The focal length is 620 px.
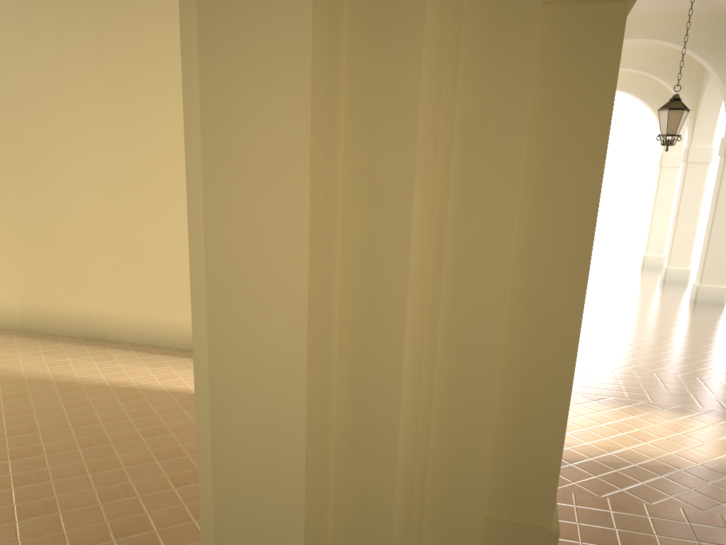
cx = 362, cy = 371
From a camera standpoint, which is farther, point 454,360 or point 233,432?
point 454,360

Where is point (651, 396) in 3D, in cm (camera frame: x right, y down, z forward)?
(390, 33, 838)

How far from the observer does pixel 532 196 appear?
3665 mm

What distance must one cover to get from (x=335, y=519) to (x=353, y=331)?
31.3 inches

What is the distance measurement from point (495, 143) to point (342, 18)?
988mm

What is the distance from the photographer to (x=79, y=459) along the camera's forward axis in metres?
5.84

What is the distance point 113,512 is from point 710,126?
19687 mm

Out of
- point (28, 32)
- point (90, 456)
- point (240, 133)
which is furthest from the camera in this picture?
point (28, 32)

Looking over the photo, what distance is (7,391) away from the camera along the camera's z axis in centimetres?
753

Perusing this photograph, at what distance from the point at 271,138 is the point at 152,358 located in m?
7.85

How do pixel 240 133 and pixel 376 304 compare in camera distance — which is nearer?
pixel 240 133

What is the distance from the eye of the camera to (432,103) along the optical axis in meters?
2.30

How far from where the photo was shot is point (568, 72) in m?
3.44

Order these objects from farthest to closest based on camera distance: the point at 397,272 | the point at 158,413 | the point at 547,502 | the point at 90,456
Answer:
1. the point at 158,413
2. the point at 90,456
3. the point at 547,502
4. the point at 397,272

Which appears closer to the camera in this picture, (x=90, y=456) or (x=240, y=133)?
(x=240, y=133)

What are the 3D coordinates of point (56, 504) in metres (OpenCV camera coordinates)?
(-2.49, 1.08, 5.04)

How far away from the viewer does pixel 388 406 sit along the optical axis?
7.71ft

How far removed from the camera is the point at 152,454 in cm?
601

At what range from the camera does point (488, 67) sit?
2638 mm

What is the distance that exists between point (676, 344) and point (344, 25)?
36.1 feet

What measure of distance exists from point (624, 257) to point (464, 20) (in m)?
26.3

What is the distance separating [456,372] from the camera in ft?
9.97

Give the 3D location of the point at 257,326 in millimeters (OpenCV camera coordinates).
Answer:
(-343, -145, 2009)
